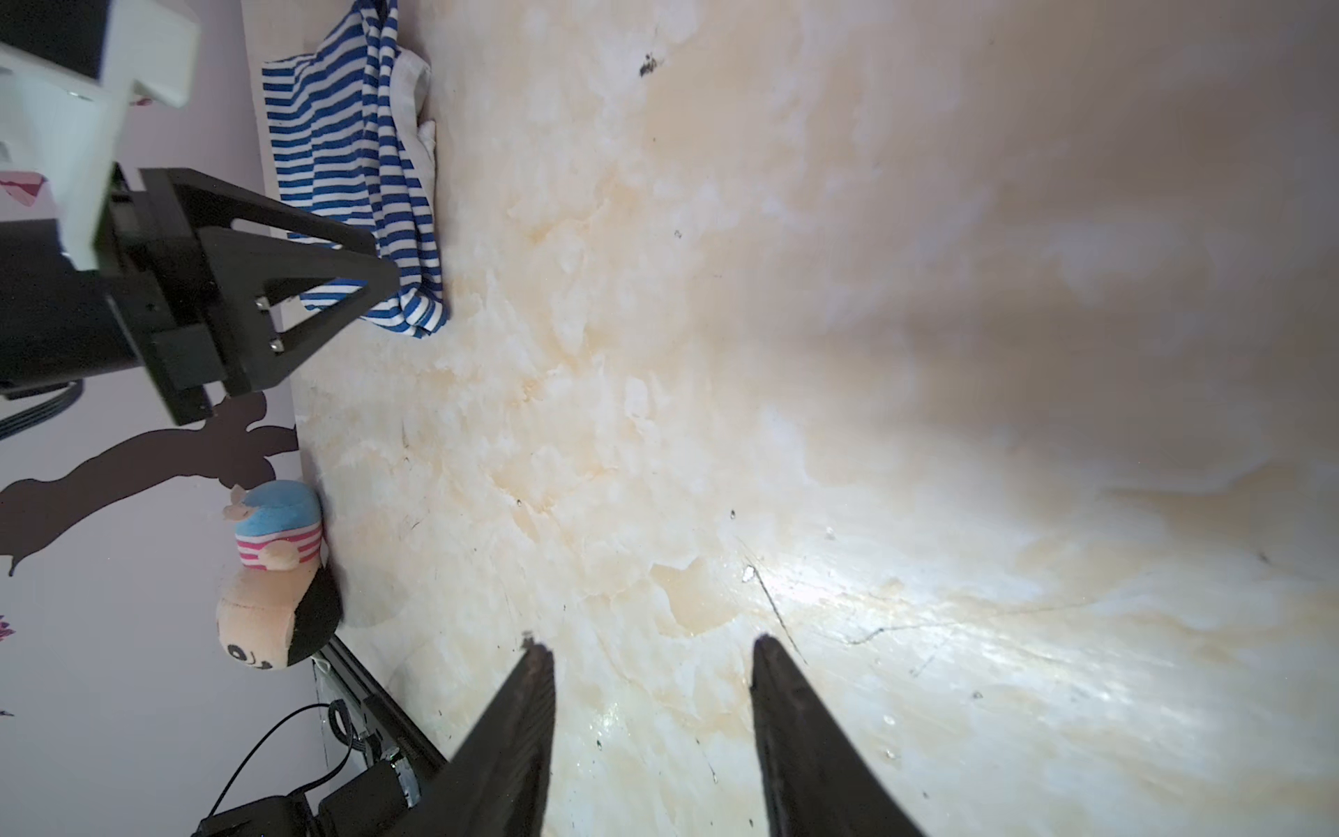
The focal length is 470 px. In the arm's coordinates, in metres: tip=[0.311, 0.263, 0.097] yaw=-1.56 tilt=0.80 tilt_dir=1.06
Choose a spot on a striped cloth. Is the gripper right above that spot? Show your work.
Striped cloth: at (341, 164)
Where the gripper would land: (811, 538)
Offset right in the picture: about -0.320 m
Offset up in the picture: about 0.177 m
Picture right, in the arm's axes = (cos(yaw), sin(yaw)) = (cos(-1.56), sin(-1.56)) = (0.011, -1.000)
Picture up, in the arm's axes = (-sin(yaw), cos(yaw)) = (1.000, 0.011)
Move = offset right * picture right + offset up * picture up = -0.320 * (0.011, -1.000) + 0.177 * (1.000, 0.011) = (0.173, 0.322) m
Goal = tip + move = (0.311, 0.263) + (0.173, 0.322) = (0.484, 0.585) m
Distance to move = sqrt(0.173^2 + 0.322^2) = 0.366 m
Lined up (within 0.02 m)? 0.366 >= 0.02, so no
